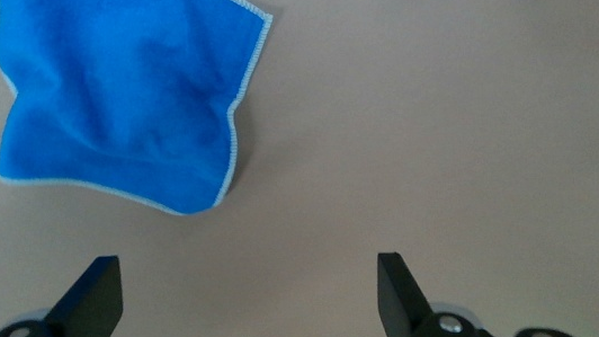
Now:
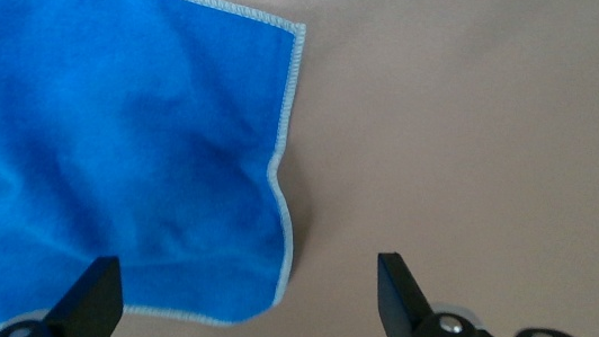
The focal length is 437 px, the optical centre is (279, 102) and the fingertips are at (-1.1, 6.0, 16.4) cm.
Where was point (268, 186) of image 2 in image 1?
[226, 120]
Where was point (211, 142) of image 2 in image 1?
[192, 83]
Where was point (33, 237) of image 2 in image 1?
[58, 122]
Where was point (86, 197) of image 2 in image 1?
[98, 103]
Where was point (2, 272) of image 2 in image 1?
[31, 143]
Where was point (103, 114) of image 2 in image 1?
[122, 48]
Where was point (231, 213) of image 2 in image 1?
[197, 133]
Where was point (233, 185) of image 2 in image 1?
[202, 115]
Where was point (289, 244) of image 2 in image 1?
[233, 163]
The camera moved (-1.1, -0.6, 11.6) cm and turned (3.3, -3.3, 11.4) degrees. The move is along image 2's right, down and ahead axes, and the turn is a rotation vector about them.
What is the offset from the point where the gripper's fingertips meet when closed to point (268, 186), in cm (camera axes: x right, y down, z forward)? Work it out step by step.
Same point in image 1: (226, 120)
Lens distortion: small
Without the rotation = (226, 120) rotated by (-3.3, 3.3, -11.4) degrees = (258, 153)
Parallax in y = 153 − 186 = -33 px
Pixels from centre = 153 − 102 = 51 px
Depth = (focal length × move down − pixels from centre × move ahead) ÷ parallax = (437 × (-0.6) − 51 × 11.6) ÷ (-33) = (-262.2 − 591.6) ÷ (-33) = -853.8 ÷ (-33) = 25.9 cm
Right of the camera = (x − centre x) × depth ÷ focal length = (268 − 279) × 25.9 ÷ 437 = -0.7 cm
Down from the camera = (y − centre y) × depth ÷ focal length = (186 − 102) × 25.9 ÷ 437 = 5.0 cm
Offset = (right, down, depth) − fingertips = (-0.7, 5.0, 25.9) − (-1.1, 6.0, 16.4) = (0.4, -1.0, 9.5) cm
If I closed now, would that point be between the fingertips? no
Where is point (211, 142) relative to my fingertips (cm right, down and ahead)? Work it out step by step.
Same point in image 1: (192, 83)
Lens distortion: small
Without the rotation = (192, 83) rotated by (-3.3, 3.3, -11.4) degrees = (218, 123)
Parallax in y = 123 − 142 = -19 px
Pixels from centre = 123 − 102 = 21 px
Depth = (focal length × move down − pixels from centre × move ahead) ÷ parallax = (437 × (-0.6) − 21 × 11.6) ÷ (-19) = (-262.2 − 243.6) ÷ (-19) = -505.8 ÷ (-19) = 26.6 cm
Right of the camera = (x − centre x) × depth ÷ focal length = (211 − 279) × 26.6 ÷ 437 = -4.1 cm
Down from the camera = (y − centre y) × depth ÷ focal length = (142 − 102) × 26.6 ÷ 437 = 2.4 cm
Offset = (right, down, depth) − fingertips = (-4.1, 2.4, 26.6) − (-1.1, 6.0, 16.4) = (-3.0, -3.6, 10.2) cm
If I closed now, would that point be between the fingertips? no
